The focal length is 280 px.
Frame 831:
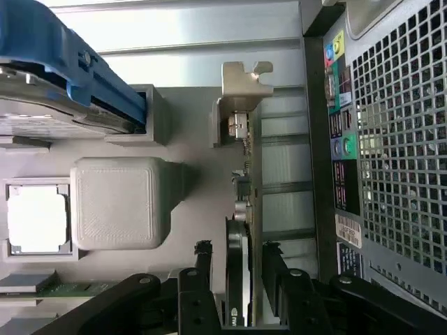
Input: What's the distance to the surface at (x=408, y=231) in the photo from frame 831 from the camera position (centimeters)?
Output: 13.4 cm
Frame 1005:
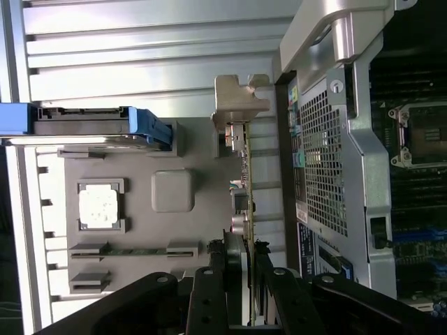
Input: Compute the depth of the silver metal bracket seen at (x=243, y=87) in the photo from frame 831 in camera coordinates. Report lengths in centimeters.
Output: 10.2 cm
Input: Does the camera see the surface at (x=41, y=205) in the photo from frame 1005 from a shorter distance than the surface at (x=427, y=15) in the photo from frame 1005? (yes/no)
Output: no
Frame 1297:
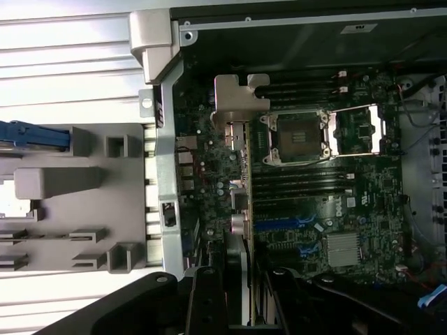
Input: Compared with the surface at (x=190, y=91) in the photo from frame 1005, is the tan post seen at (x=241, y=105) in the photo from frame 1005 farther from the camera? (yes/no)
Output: no
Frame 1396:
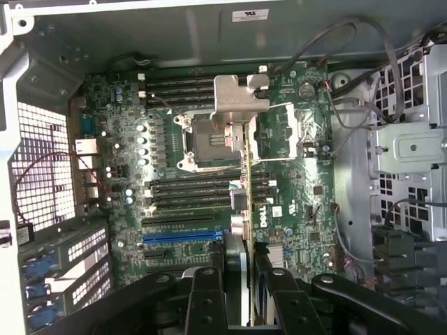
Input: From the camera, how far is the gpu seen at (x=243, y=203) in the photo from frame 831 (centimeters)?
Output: 15.3 cm
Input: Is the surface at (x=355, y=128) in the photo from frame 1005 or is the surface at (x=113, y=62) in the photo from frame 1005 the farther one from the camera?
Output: the surface at (x=113, y=62) in the photo from frame 1005
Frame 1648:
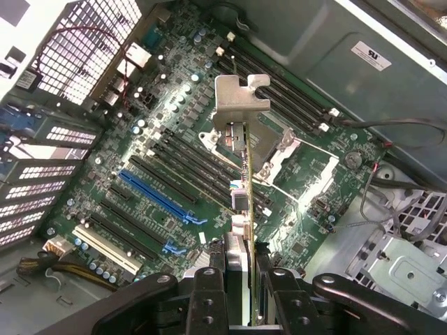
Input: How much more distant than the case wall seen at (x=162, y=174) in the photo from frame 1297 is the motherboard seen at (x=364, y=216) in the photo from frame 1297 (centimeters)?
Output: 15.6 cm
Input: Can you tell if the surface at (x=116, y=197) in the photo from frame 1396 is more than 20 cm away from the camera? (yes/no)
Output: yes
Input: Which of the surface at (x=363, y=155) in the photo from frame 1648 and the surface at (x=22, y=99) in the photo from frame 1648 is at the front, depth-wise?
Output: the surface at (x=22, y=99) in the photo from frame 1648
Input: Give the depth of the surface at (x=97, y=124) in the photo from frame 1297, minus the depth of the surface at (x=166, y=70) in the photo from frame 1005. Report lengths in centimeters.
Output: 5.2 cm
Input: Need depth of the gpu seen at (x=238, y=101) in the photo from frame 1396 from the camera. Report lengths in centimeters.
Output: 13.4 cm
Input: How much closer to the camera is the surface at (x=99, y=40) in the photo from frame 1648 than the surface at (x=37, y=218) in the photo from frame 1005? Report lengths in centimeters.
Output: 9.3 cm
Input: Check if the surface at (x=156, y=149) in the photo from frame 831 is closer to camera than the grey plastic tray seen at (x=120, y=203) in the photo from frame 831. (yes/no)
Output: no
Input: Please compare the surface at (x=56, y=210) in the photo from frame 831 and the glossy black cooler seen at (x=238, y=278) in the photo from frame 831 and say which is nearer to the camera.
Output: the glossy black cooler seen at (x=238, y=278) in the photo from frame 831
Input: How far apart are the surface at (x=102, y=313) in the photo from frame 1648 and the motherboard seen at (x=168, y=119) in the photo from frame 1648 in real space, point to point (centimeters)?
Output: 25.8 cm
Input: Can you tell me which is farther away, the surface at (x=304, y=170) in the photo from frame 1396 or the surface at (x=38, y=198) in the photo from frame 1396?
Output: the surface at (x=304, y=170) in the photo from frame 1396
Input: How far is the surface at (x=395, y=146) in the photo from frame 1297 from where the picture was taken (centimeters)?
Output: 37.7 cm
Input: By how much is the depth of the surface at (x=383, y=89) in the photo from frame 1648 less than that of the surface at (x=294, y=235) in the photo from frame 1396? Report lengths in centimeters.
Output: 10.4 cm
